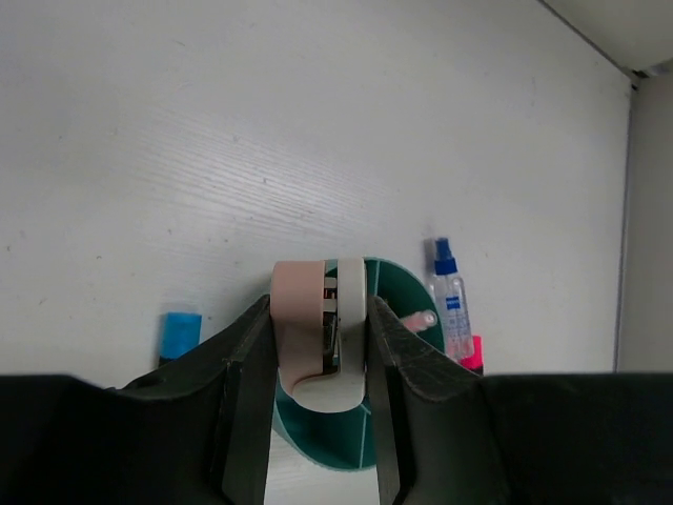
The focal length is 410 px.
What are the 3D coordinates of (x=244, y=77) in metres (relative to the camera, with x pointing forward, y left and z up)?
(0.344, 0.080, 0.152)

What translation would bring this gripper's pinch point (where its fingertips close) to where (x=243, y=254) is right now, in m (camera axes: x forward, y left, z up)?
(0.190, 0.073, 0.020)

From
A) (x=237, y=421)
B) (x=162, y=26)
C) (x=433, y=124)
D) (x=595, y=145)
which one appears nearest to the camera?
(x=237, y=421)

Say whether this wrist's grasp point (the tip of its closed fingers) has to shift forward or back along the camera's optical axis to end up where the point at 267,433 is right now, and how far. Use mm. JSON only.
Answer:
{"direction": "back", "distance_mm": 32}

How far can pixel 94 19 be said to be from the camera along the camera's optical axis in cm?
28.8

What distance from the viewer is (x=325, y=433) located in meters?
0.312

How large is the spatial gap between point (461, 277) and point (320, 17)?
0.960ft

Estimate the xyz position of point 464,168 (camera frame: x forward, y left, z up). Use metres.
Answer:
(0.481, -0.146, 0.105)

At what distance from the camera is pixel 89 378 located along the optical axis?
0.280m

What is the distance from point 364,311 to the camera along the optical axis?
12.9 centimetres

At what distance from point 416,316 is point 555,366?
448mm

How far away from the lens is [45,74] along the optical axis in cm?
27.2

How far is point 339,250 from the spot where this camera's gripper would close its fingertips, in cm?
23.9

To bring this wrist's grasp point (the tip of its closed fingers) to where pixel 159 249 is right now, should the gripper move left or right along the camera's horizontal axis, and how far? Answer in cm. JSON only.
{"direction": "left", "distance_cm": 12.9}

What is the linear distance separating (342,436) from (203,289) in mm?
153

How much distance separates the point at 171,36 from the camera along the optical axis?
0.315 metres

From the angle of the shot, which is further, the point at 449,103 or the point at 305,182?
the point at 449,103

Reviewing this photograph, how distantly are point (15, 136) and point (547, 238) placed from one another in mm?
581

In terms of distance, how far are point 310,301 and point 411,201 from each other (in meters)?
0.331

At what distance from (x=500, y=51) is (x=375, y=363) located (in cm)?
54.4

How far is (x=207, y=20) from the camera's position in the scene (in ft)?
1.082

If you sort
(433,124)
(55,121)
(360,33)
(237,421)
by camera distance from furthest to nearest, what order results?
1. (433,124)
2. (360,33)
3. (55,121)
4. (237,421)

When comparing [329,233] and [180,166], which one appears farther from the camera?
[329,233]

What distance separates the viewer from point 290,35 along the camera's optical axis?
0.368m

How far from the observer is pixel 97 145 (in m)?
0.287

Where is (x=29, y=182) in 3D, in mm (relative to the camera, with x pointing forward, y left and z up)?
(266, 203, 50)

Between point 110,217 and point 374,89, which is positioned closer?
point 110,217
